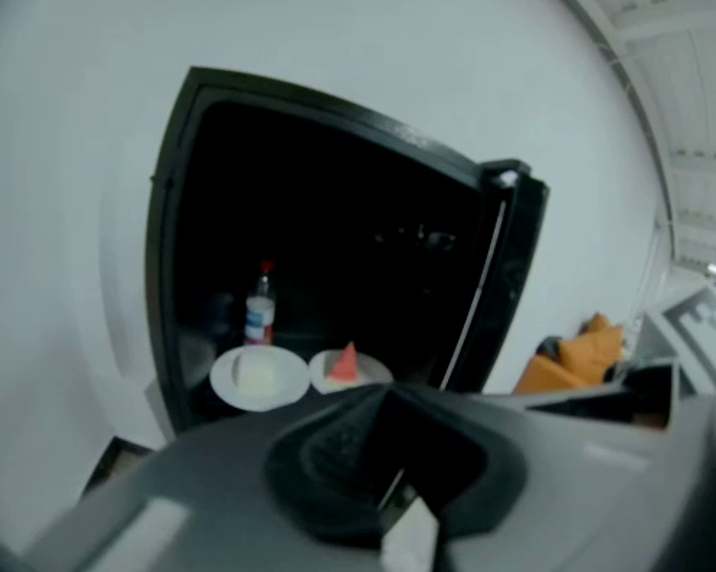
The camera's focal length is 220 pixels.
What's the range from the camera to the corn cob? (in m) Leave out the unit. Can't see any corn cob.
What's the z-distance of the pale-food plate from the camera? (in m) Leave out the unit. 0.300
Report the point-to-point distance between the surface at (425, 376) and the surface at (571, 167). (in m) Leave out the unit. 1.147
